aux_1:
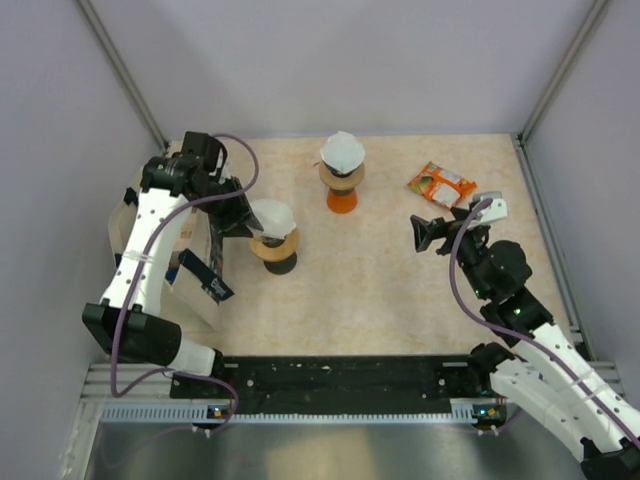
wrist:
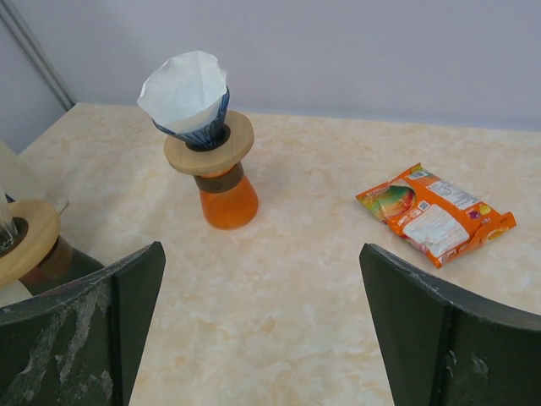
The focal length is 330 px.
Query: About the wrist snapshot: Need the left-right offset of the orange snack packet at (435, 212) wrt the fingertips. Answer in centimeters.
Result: right by 22.0 cm
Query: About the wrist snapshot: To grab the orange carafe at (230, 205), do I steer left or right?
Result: left
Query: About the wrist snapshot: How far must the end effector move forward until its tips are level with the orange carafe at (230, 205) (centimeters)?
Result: 22.9 cm
